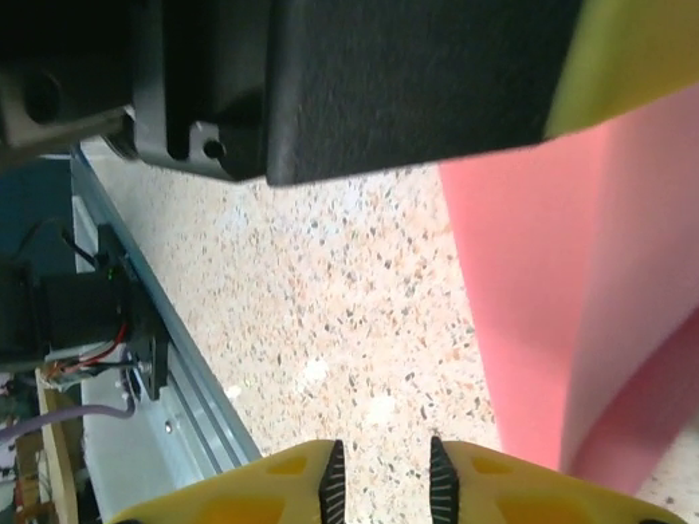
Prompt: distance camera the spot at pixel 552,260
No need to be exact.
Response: It's roughly 12 centimetres from the lens.

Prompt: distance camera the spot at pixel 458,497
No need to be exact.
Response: It's roughly 7 centimetres from the lens.

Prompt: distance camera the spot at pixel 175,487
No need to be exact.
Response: It's roughly 41 centimetres from the lens.

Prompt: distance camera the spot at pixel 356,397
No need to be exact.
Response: It's roughly 19 centimetres from the lens.

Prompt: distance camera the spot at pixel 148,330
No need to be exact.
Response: It's roughly 40 centimetres from the lens.

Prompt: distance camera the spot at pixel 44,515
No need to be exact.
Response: It's roughly 179 centimetres from the lens.

